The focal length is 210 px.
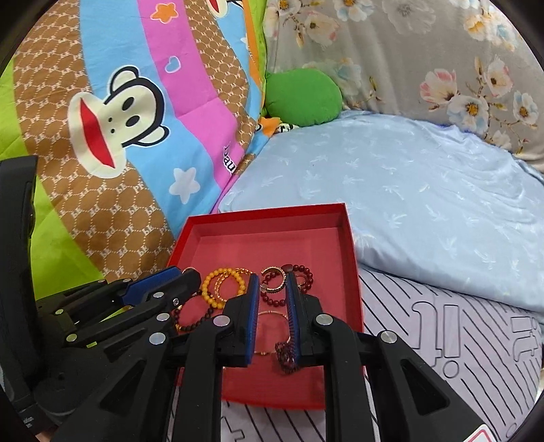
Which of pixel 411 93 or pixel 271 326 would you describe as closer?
pixel 271 326

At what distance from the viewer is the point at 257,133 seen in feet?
1.967

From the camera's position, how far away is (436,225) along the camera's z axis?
0.893ft

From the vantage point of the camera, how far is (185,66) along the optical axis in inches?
12.68

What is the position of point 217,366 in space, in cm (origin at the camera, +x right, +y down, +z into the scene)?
(-1.9, 4.6, 5.8)

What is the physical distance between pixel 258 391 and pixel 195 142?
0.399 m

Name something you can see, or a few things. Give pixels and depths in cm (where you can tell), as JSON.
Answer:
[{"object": "striped sheet", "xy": [441, 326], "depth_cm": 18.3}, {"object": "dark red bead bracelet", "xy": [305, 272]}, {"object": "orange bead bracelet", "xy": [218, 275]}, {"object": "shallow red box", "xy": [269, 213], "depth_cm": 29.7}, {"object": "similar gold ring", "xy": [272, 268]}, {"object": "thin gold bangle", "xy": [272, 315]}]

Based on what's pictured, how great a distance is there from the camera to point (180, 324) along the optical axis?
24.6cm

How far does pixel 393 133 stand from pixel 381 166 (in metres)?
0.314

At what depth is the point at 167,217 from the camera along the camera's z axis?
0.303 m

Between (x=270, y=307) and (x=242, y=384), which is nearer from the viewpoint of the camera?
(x=242, y=384)

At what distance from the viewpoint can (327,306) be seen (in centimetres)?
23.1

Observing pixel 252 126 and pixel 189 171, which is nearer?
pixel 189 171

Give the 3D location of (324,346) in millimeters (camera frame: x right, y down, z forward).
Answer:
(18, 42, 65)

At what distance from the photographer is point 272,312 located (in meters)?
0.240

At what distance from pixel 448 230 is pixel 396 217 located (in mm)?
100

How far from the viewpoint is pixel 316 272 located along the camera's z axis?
0.265 m

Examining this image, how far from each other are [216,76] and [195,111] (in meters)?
0.122
